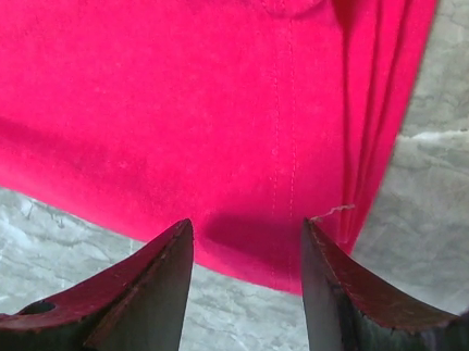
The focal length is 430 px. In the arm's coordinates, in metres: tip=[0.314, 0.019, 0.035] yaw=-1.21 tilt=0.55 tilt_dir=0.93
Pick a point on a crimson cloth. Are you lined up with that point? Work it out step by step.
Crimson cloth: pixel (140, 76)
Spot straight below the gripper: (257, 212)
Gap right in the picture: about -0.047 m
Gap up in the picture: about 0.048 m
Picture right, in the arm's axes = (cos(yaw), sin(yaw)) = (cos(-1.21), sin(-1.21)) = (0.353, -0.936)
Picture up, in the arm's axes = (-sin(yaw), cos(yaw)) = (0.936, 0.353)
Move = gap right * picture right + gap up * picture up = -0.047 * (0.353, -0.936) + 0.048 * (0.936, 0.353) = (0.028, 0.061) m
Goal = tip + move = (0.314, 0.019) + (0.028, 0.061) = (0.342, 0.080) m
Distance to move = sqrt(0.028^2 + 0.061^2) = 0.067 m
Lined up (within 0.02 m)? 0.067 >= 0.02, so no
